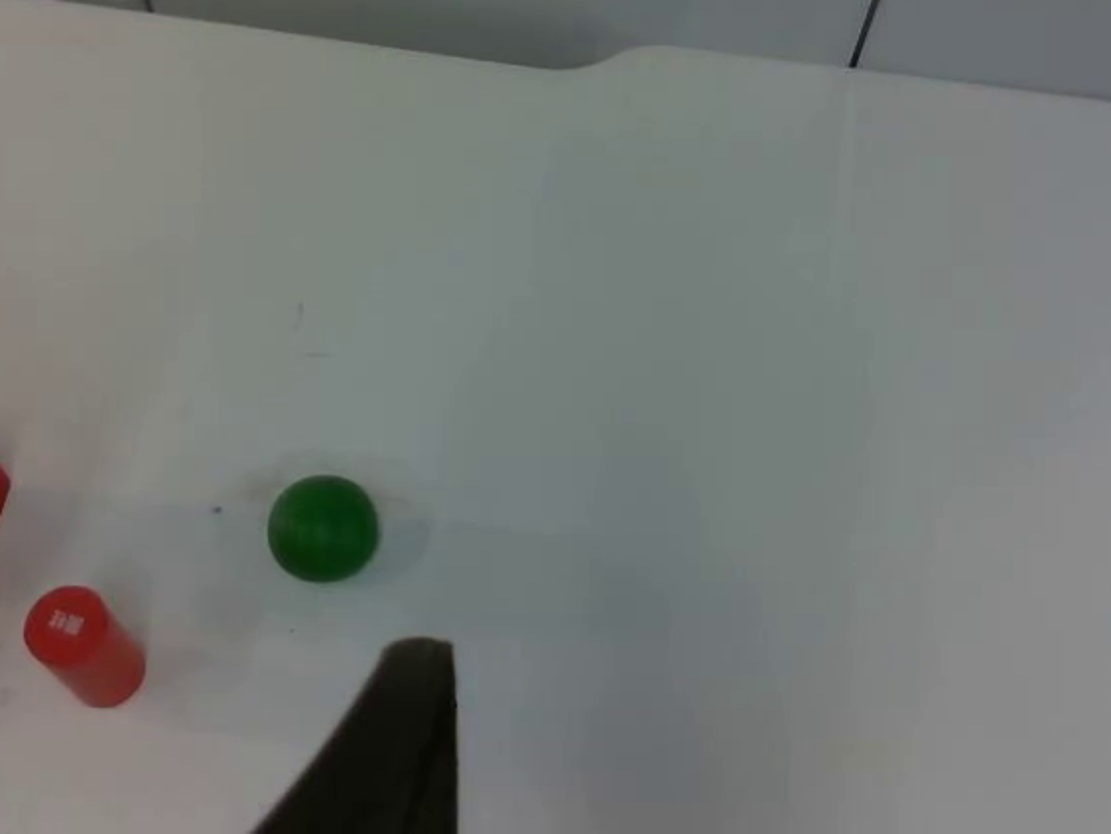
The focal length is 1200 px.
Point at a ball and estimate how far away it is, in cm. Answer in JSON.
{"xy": [324, 529], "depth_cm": 47.6}
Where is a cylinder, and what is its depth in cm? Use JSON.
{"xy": [83, 647], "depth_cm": 42.4}
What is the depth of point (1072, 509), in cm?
52.9
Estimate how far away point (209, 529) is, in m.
0.51
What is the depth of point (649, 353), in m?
0.56
